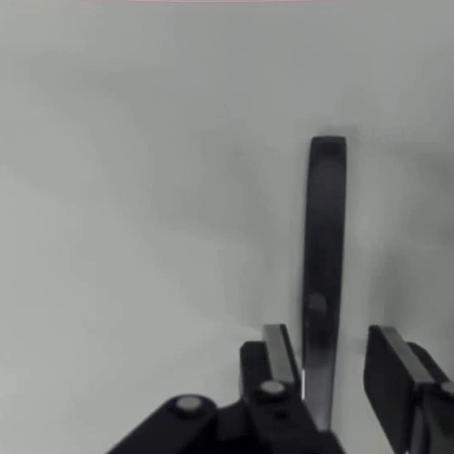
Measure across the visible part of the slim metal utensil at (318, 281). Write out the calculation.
True size ≈ 1.2 cm
Edges: (302, 281), (342, 283)
Size in pixels = √((342 − 302)² + (283 − 281)²) = 40 px
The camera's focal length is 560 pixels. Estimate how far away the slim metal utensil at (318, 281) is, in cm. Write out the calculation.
Distance = focal length × true size / size in pixels = 560 × 1.2 / 40 = 16.8 cm
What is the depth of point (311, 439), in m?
0.101
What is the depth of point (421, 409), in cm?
12.6
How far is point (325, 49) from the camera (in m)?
0.154
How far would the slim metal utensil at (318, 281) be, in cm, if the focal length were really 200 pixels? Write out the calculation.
Distance = focal length × true size / size in pixels = 200 × 1.2 / 40 = 6.0 cm
